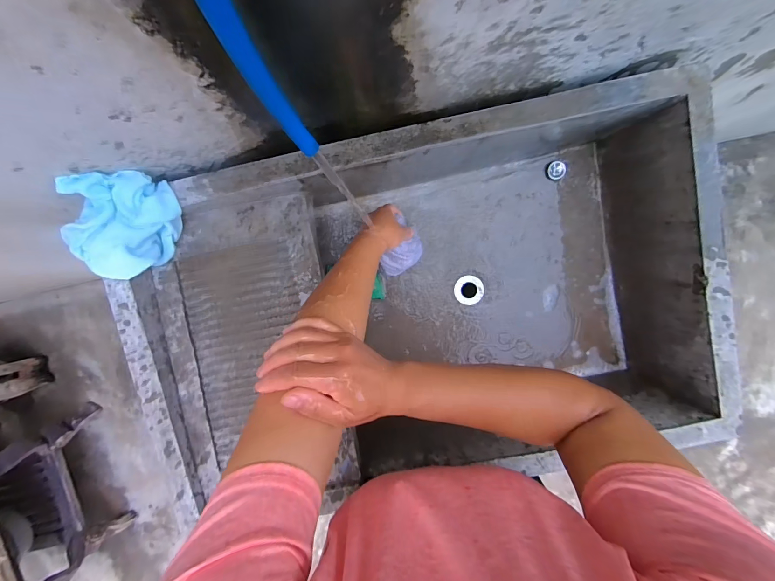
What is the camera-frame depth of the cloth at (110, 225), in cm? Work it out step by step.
Opposite edges: (60, 228), (182, 228)
Actual span across the line of sight ≈ 16.8 cm
Span in the image = 182 - 60 = 122 px
Focal length ≈ 330 px
Distance = focal length × actual span / span in the image = 330 × 16.8 / 122 = 45.4 cm
